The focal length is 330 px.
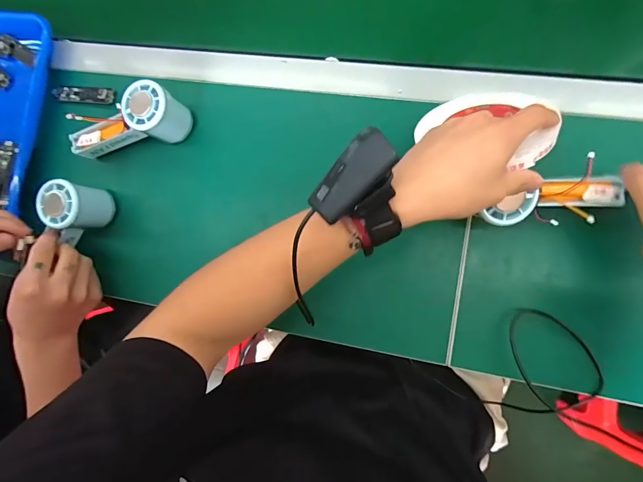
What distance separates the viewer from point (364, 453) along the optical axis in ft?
0.926

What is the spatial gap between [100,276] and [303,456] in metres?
0.330

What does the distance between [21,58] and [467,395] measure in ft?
2.596

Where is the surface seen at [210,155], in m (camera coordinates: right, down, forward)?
(-0.149, -0.115, 0.438)

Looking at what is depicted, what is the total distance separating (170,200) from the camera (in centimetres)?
44.0

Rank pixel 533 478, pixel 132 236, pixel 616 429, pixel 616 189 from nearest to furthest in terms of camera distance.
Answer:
pixel 616 189 → pixel 132 236 → pixel 616 429 → pixel 533 478

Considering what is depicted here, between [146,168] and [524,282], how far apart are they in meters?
0.493

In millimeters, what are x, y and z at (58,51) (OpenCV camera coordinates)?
(-380, -274, 471)

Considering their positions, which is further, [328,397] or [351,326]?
[351,326]

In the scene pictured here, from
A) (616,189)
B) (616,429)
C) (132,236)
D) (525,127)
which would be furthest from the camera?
(616,429)

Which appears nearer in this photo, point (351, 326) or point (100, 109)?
point (351, 326)

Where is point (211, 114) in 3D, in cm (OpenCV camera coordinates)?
(-14.5, -16.6, 42.8)

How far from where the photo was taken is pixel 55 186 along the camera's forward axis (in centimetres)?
38.3

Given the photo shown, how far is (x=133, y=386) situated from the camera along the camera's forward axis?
21.3 centimetres

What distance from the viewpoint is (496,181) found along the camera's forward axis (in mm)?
259

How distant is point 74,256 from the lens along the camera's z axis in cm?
37.9

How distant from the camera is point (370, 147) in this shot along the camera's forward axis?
8.95 inches

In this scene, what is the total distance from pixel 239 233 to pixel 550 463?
1.366 metres

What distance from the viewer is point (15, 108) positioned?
45.7cm

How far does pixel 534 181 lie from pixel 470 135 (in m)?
0.079

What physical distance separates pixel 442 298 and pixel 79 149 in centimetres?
49.9

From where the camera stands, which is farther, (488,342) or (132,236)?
(132,236)

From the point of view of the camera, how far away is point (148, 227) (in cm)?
43.5
